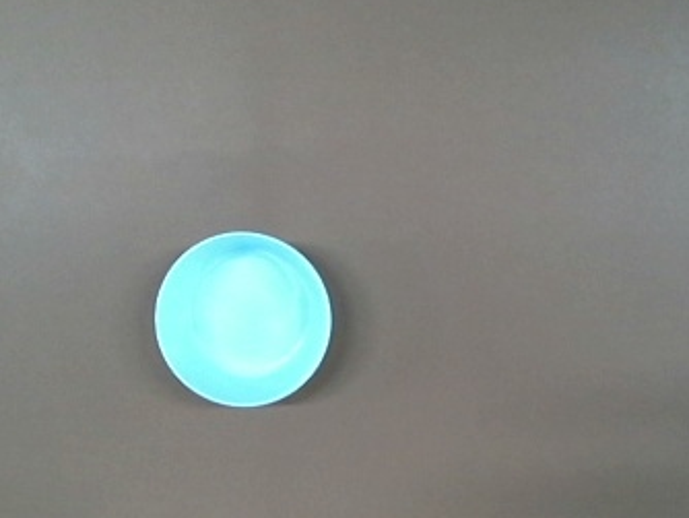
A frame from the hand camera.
Measured from the camera, the surface at (624, 448) is fifty-eight centimetres away.
The surface at (1, 124) sits fifty-eight centimetres from the camera.
The surface at (302, 149) sits fifty-eight centimetres from the camera.
Taking depth into account, the surface at (624, 448) and the surface at (79, 77) are forty-eight centimetres apart.
The straight-line distance between the surface at (67, 17) and the surface at (44, 100) is six centimetres.
The camera's distance to the surface at (79, 77) comes out to fifty-eight centimetres.
The straight-line distance between the surface at (547, 52) and the surface at (302, 149) is nineteen centimetres.
